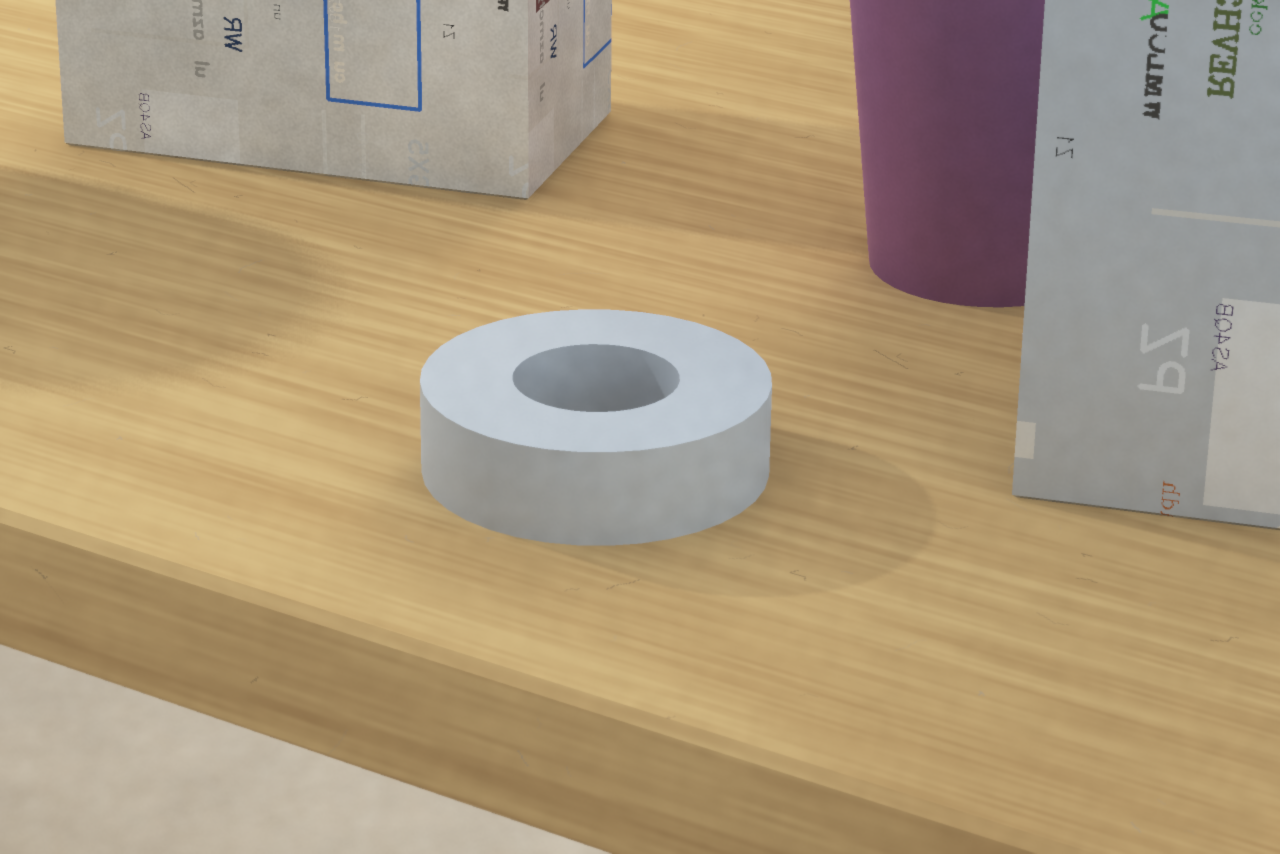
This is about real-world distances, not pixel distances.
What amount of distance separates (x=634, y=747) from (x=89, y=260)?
23.4 cm

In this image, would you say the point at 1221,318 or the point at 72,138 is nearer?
the point at 1221,318

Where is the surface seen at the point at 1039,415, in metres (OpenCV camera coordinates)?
(0.075, -0.002, 0.611)

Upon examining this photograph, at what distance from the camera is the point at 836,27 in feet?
2.90

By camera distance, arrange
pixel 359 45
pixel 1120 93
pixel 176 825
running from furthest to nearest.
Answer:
pixel 176 825
pixel 359 45
pixel 1120 93

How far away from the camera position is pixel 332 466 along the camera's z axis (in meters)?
0.63

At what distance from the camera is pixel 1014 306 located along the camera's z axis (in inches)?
27.79

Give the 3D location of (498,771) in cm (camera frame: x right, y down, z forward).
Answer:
(-2.4, 6.0, 56.4)

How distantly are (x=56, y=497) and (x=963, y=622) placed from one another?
0.17 m

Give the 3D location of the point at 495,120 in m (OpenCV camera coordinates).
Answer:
(-0.033, -0.071, 0.754)

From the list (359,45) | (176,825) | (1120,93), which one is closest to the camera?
(1120,93)

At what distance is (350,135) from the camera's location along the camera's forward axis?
76.7cm

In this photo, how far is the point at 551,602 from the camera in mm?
579

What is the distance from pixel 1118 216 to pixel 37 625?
215 mm

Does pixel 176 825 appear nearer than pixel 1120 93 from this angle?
No

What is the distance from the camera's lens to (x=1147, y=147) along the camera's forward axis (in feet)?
1.92

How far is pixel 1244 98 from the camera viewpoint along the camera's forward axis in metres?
0.58

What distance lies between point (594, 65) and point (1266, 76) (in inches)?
10.07

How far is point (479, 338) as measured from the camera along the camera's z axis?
2.094ft

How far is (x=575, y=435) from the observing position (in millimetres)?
598

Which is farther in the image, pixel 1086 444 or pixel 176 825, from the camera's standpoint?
pixel 176 825

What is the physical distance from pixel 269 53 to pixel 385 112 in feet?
0.10

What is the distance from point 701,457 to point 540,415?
0.03 metres
